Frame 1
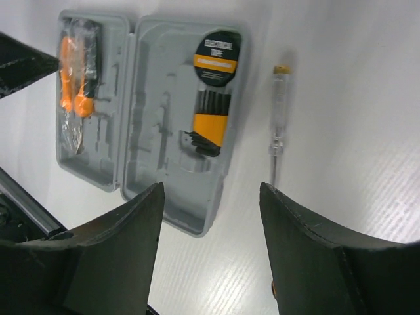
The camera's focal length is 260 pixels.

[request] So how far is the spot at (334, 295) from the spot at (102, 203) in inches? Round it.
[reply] 14
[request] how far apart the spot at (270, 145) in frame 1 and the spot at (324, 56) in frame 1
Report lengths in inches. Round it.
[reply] 3
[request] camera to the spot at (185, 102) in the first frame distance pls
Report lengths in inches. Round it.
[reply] 10
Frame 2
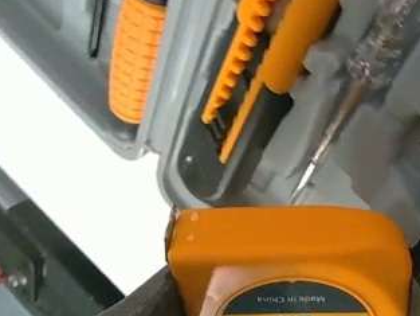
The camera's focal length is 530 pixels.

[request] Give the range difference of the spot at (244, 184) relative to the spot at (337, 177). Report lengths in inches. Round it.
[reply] 1
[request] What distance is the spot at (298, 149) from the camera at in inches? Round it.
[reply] 7
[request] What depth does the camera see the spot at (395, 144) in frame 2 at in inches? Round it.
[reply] 6
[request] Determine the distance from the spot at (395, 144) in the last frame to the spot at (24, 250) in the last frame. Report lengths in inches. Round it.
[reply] 14
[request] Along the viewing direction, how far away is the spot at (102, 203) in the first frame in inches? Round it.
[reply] 14
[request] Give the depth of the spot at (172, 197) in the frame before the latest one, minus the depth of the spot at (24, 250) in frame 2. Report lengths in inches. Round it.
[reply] -5
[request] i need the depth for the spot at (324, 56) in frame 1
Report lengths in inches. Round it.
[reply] 8
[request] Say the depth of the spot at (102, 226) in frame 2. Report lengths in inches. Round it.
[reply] 14
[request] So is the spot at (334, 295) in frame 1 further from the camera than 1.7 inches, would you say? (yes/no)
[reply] yes
